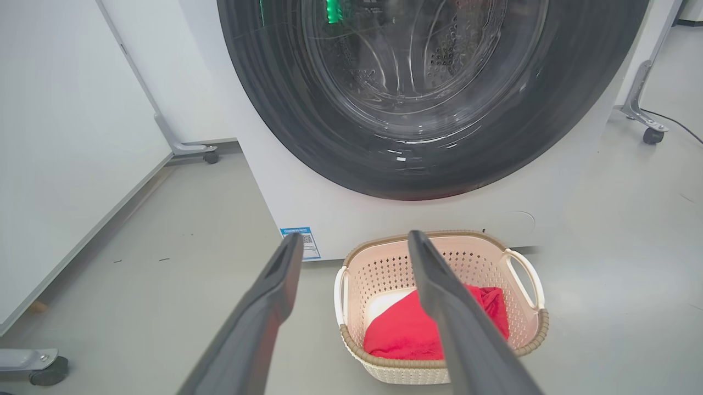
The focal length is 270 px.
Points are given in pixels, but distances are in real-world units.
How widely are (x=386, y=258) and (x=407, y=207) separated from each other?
0.323ft

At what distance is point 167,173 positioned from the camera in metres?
1.056

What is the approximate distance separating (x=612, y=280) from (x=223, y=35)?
2.488ft

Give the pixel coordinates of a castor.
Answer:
[652,134]

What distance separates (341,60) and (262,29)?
10.9 cm

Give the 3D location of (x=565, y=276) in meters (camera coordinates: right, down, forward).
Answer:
(0.417, 0.163, 0.511)

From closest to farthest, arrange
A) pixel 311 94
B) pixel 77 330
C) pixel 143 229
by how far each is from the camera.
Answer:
1. pixel 311 94
2. pixel 77 330
3. pixel 143 229

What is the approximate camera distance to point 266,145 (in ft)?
1.368

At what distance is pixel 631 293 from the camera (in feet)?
1.529

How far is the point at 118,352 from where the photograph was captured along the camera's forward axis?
0.508 metres

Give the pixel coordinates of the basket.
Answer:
(516, 260)

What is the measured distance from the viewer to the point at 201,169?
1051mm

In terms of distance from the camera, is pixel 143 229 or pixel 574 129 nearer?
pixel 574 129

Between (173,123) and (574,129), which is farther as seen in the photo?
(173,123)

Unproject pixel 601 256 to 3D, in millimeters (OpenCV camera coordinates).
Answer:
(515, 130, 534)

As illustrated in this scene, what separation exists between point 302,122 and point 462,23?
0.245 m

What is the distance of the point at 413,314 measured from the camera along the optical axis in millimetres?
410

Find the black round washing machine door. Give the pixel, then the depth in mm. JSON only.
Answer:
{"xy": [307, 136], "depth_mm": 375}

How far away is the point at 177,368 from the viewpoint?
472 mm

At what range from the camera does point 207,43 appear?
0.333m

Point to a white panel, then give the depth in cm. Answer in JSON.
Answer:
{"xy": [71, 136], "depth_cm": 65.4}
